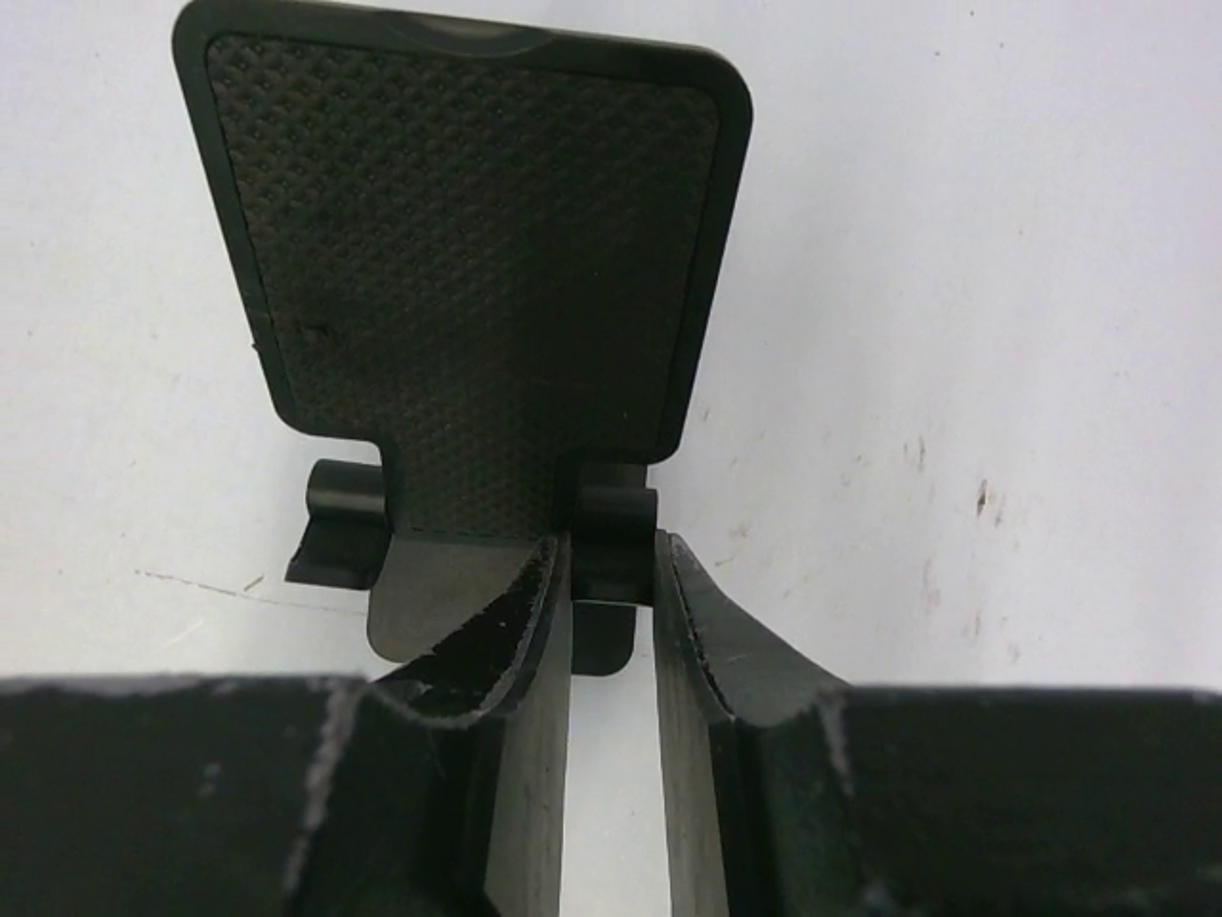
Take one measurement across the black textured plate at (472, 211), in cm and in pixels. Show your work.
True size ≈ 6.8 cm
Opposite edges: (229, 251), (707, 309)
Size in pixels = sqrt((707 - 229)^2 + (309 - 251)^2) = 482 px
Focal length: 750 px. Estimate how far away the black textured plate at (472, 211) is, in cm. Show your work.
Distance from the camera = focal length * true size / size in pixels = 750 * 6.8 / 482 = 10.6 cm
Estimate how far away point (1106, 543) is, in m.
0.214
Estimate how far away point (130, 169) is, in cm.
20.3
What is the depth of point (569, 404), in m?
0.121
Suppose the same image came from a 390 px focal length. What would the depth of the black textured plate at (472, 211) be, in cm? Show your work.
Distance from the camera = focal length * true size / size in pixels = 390 * 6.8 / 482 = 5.5 cm
